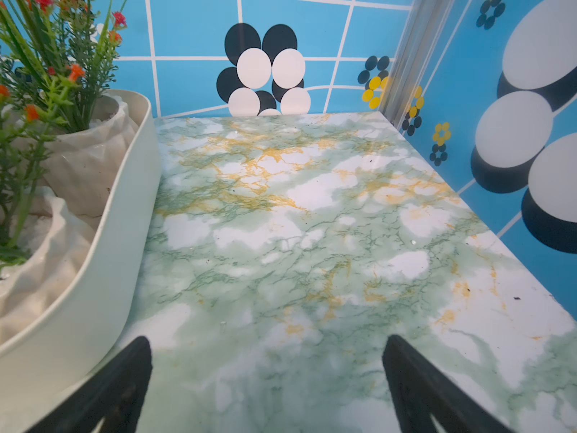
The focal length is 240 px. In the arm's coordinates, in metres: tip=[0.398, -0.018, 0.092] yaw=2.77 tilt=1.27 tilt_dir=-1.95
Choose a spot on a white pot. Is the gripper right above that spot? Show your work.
White pot: at (54, 352)
Where the gripper would land: (256, 398)
Offset right in the image ≈ -0.098 m
Offset up in the image ≈ 0.005 m
Image right, in the arm's axes = (cos(yaw), sin(yaw)) = (cos(2.77), sin(2.77)) = (-0.932, 0.363)
Image up, in the arm's axes = (-sin(yaw), cos(yaw)) = (-0.363, -0.932)
Move = offset right · image right + offset up · image up = -0.098 · (-0.932, 0.363) + 0.005 · (-0.363, -0.932) = (0.090, -0.040) m
New position = tip + move = (0.398, -0.018) + (0.090, -0.040) = (0.488, -0.058) m
Distance to move = √(0.090² + (-0.040)²) = 0.098 m
Lined up (within 0.02 m)? 0.098 ≥ 0.02, so no
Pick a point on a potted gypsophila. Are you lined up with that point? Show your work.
Potted gypsophila: at (56, 46)
Where the gripper would land: (256, 398)
Offset right in the image ≈ -0.156 m
Offset up in the image ≈ 0.170 m
Image right, in the arm's axes = (cos(yaw), sin(yaw)) = (cos(2.77), sin(2.77)) = (-0.932, 0.363)
Image up, in the arm's axes = (-sin(yaw), cos(yaw)) = (-0.363, -0.932)
Move = offset right · image right + offset up · image up = -0.156 · (-0.932, 0.363) + 0.170 · (-0.363, -0.932) = (0.084, -0.215) m
New position = tip + move = (0.398, -0.018) + (0.084, -0.215) = (0.482, -0.233) m
Distance to move = √(0.084² + (-0.215)²) = 0.231 m
Lined up (within 0.02 m)? 0.231 ≥ 0.02, so no
